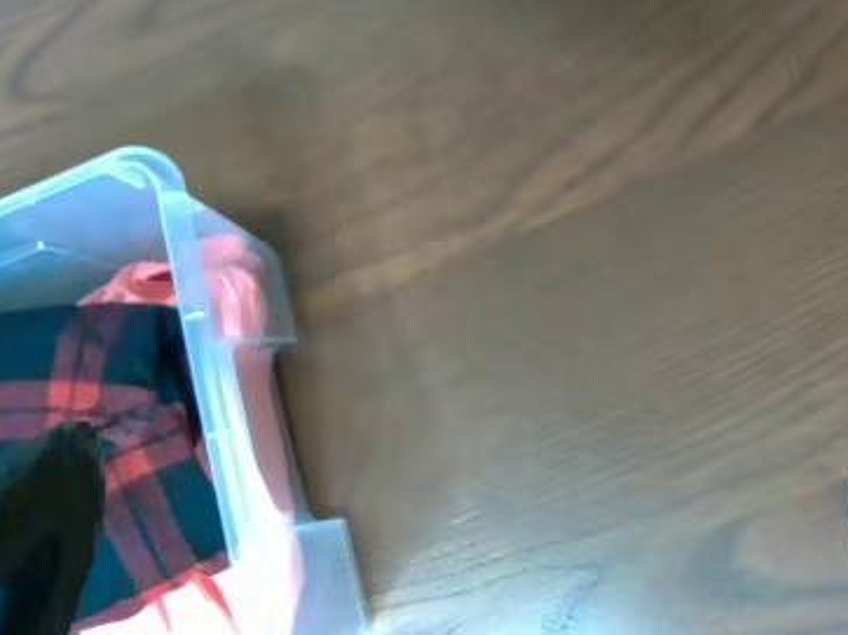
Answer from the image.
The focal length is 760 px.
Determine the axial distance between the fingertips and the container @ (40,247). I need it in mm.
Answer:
279
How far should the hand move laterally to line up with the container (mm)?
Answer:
231 left
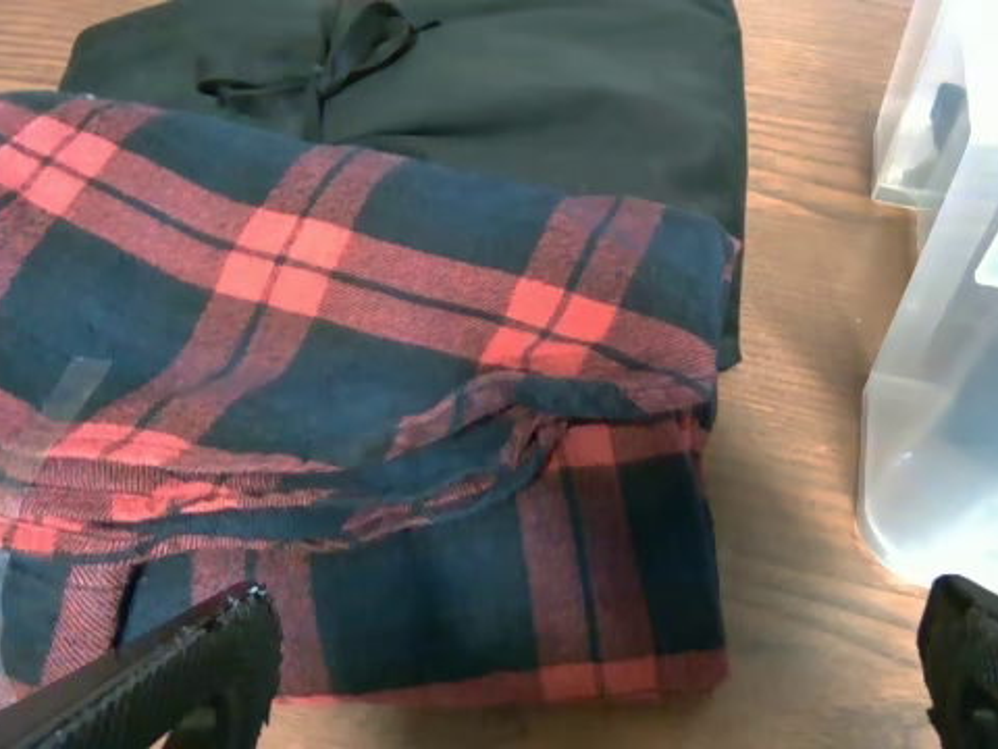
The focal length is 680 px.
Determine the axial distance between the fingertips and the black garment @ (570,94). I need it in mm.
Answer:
195
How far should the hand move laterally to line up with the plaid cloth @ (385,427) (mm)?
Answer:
51 left
